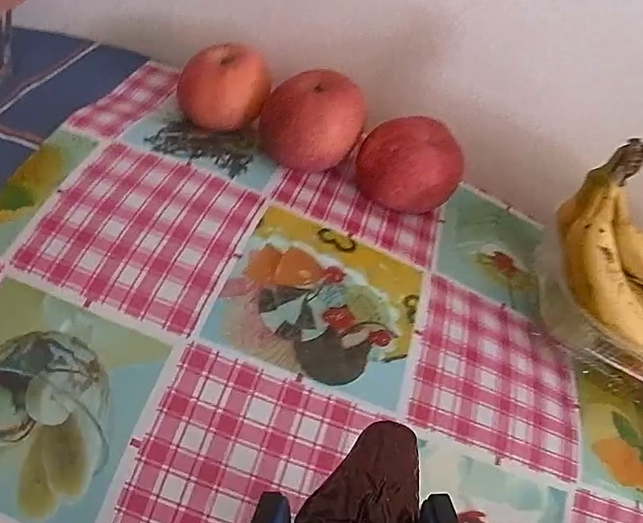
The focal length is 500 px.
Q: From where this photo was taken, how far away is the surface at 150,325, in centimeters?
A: 25 cm
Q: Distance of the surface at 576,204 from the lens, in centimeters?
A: 32 cm
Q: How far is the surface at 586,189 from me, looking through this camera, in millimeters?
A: 311 mm
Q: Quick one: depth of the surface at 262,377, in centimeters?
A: 25 cm
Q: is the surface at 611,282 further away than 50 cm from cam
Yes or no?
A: no
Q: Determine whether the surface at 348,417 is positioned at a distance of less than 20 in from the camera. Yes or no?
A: yes
